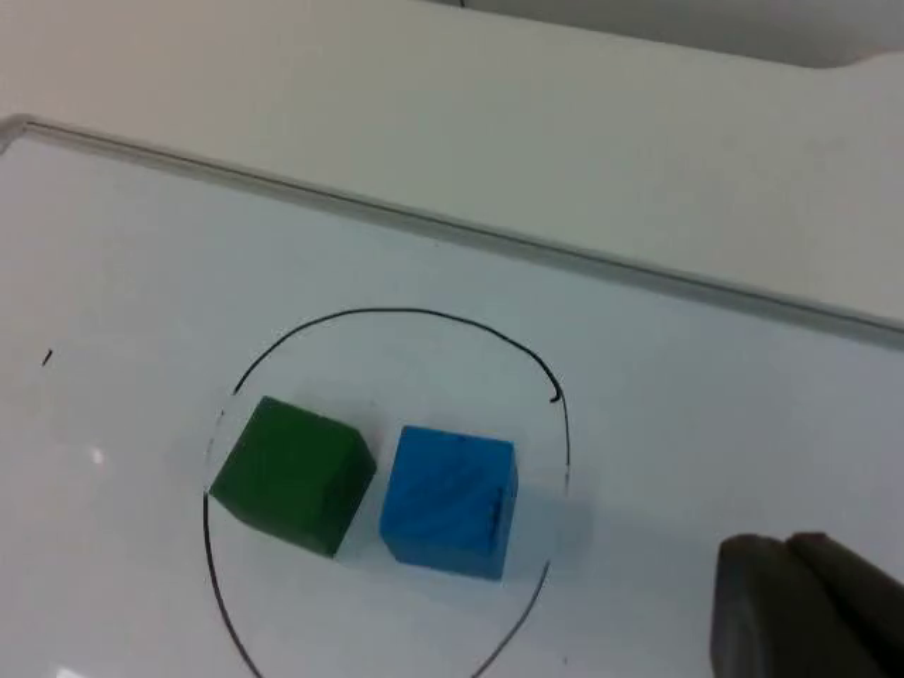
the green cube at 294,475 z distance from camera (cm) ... 36.8
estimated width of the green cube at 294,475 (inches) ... 2.5
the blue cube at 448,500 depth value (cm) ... 35.4
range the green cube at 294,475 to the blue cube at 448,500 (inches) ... 2.7
